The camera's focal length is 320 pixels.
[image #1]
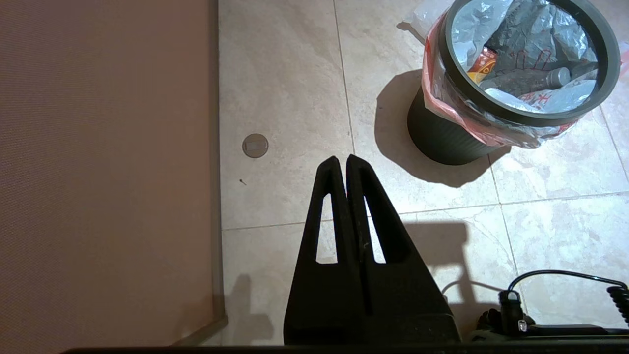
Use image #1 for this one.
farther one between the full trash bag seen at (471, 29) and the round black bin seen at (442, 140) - the round black bin
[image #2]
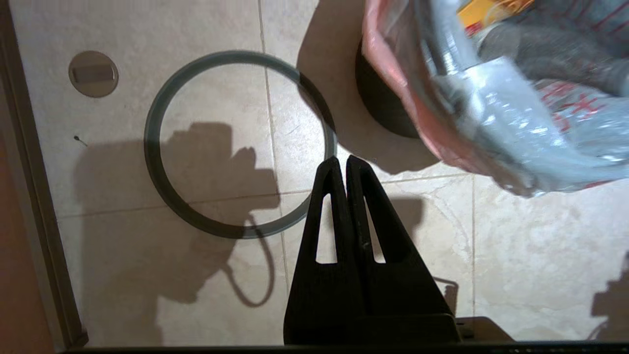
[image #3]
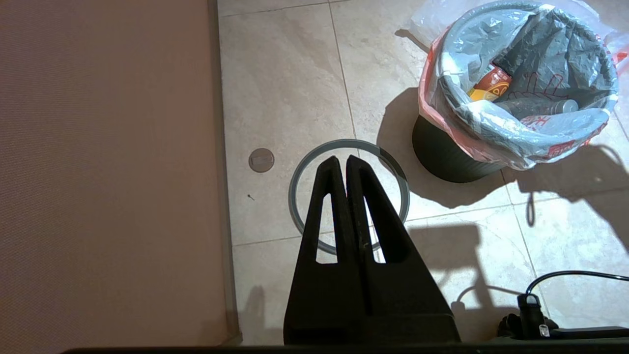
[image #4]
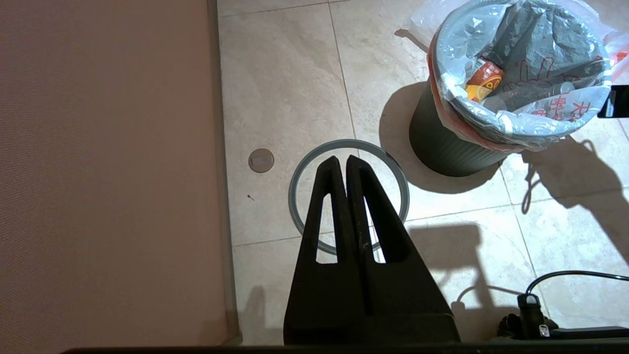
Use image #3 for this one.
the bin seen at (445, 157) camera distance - 619 mm
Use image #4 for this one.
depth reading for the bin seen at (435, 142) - 606 mm
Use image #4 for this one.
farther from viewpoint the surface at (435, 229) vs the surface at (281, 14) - the surface at (281, 14)
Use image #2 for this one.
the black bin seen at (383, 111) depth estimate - 449 mm
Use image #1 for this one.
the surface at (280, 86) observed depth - 759 mm
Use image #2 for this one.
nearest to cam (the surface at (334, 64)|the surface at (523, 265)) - the surface at (334, 64)
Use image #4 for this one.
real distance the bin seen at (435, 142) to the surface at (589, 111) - 228 mm
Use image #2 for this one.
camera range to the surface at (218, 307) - 479 mm
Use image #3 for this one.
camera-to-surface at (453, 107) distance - 435 mm
